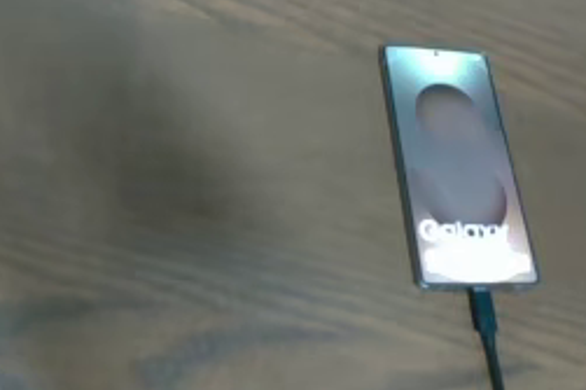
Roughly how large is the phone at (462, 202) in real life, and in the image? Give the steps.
Physical size ≈ 16.0 cm
Edge pixels: (431, 48), (479, 287)
Size in pixels = √((479 - 431)² + (287 - 48)²) = 244 px
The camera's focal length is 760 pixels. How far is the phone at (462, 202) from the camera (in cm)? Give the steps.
Distance from the camera = focal length · physical size / size in pixels = 760 · 16.0 / 244 = 49.8 cm
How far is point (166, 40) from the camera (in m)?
0.459
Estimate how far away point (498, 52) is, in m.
0.538
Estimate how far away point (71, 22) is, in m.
0.445
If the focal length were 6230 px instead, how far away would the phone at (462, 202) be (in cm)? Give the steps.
Distance from the camera = focal length · physical size / size in pixels = 6230 · 16.0 / 244 = 408.5 cm
